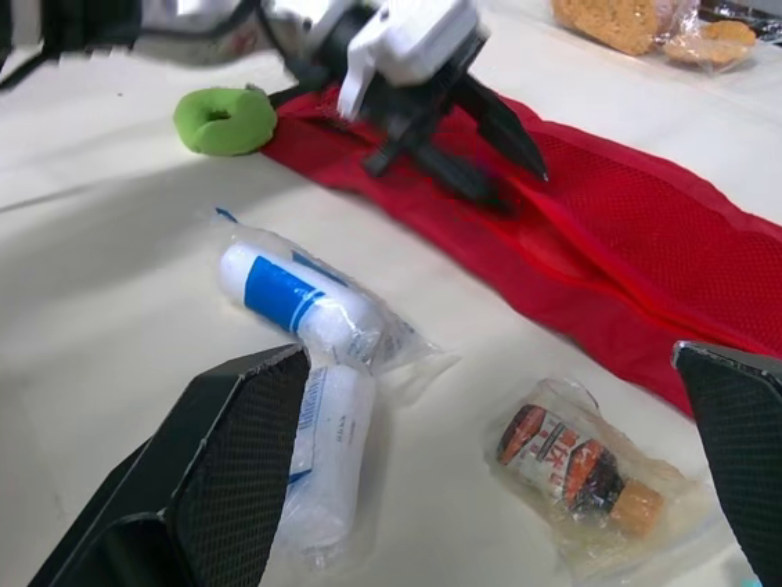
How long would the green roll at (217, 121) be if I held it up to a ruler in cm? 6.6
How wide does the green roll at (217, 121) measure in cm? 4.2
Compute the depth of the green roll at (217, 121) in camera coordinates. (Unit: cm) 35.4
